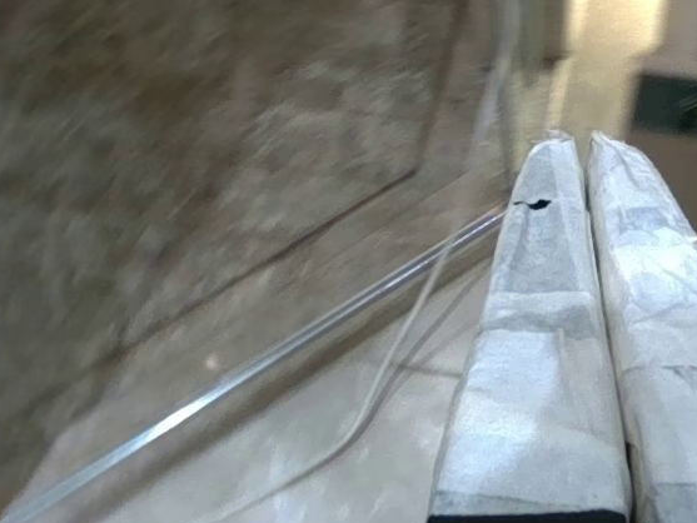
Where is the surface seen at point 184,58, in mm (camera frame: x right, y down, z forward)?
(-164, -209, 866)

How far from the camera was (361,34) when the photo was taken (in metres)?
0.856

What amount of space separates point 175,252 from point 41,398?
158 millimetres

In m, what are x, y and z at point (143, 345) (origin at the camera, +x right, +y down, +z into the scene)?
(-0.169, 0.070, 0.745)

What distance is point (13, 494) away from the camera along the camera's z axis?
0.717 metres

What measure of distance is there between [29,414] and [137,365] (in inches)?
3.57

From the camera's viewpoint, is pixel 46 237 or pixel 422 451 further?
pixel 46 237

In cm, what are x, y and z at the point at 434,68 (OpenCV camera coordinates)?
(8.9, -20.1, 83.5)

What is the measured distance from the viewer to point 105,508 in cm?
70.8

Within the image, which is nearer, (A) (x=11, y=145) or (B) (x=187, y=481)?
(B) (x=187, y=481)

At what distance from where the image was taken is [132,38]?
0.885 meters

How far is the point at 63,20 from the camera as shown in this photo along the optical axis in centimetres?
90.7

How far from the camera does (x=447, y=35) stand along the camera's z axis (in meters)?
0.846

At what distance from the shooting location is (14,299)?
30.86 inches

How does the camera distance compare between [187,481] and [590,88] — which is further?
[590,88]

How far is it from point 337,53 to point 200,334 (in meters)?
0.318

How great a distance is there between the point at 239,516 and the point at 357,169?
31.9 centimetres

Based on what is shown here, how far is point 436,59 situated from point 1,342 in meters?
0.475

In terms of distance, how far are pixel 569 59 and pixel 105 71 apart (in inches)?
18.77

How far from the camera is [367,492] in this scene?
2.243 ft

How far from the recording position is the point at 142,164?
0.817 metres
